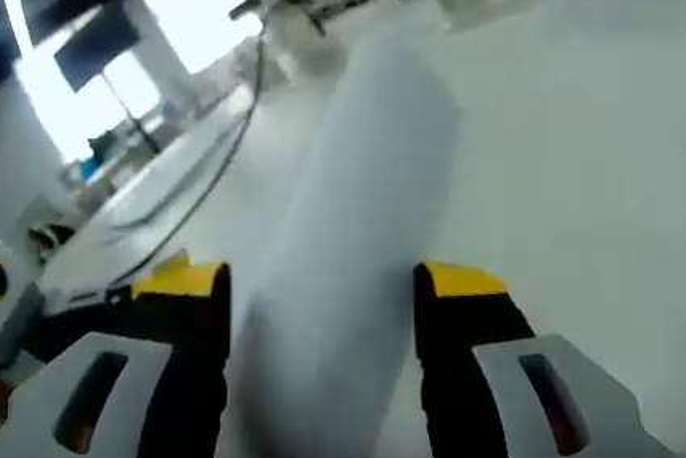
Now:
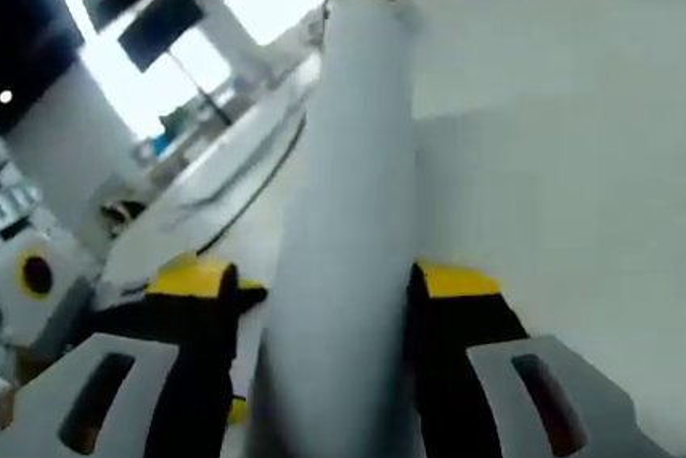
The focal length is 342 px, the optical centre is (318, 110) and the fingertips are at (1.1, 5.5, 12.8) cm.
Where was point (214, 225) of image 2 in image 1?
[146, 246]
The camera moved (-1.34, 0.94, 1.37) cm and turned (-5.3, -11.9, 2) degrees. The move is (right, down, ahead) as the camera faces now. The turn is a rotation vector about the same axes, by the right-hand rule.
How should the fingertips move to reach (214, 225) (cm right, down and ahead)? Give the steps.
In image 1: (146, 246)
Lens distortion: too large to triangulate
Depth ≈ 35.3 cm
Right of the camera ≈ -11.6 cm
Down from the camera ≈ 12.9 cm
Offset = (right, down, depth) − fingertips = (-11.6, 12.9, 35.3) − (1.1, 5.5, 12.8) = (-12.7, 7.4, 22.5) cm
Would closing now pinch that exact spot? no
